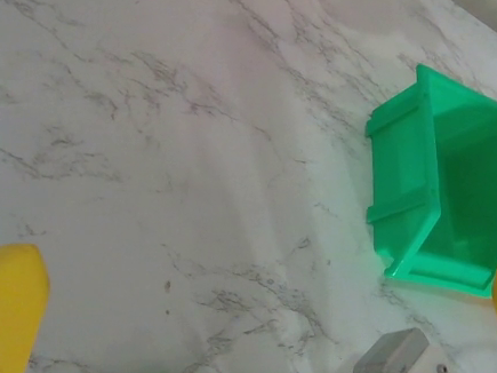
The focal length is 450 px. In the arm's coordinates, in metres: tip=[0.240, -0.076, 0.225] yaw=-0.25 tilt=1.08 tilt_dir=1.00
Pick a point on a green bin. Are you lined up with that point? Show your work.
Green bin: at (464, 174)
Where the gripper would land, going straight down: (86, 325)
Gap right in the image ≈ 0.338 m
Gap up in the image ≈ 0.156 m
Image right, in the arm's axes = (cos(yaw), sin(yaw)) = (cos(-0.25), sin(-0.25)) = (0.969, -0.247)
Image up, in the arm's axes = (-sin(yaw), cos(yaw)) = (0.247, 0.969)
Move = gap right × image right + gap up × image up = 0.338 × (0.969, -0.247) + 0.156 × (0.247, 0.969) = (0.366, 0.068) m
Goal = tip + move = (0.240, -0.076) + (0.366, 0.068) = (0.606, -0.008) m
Distance to move = √(0.366² + 0.068²) = 0.372 m
Lined up (within 0.02 m)? 0.372 ≥ 0.02, so no
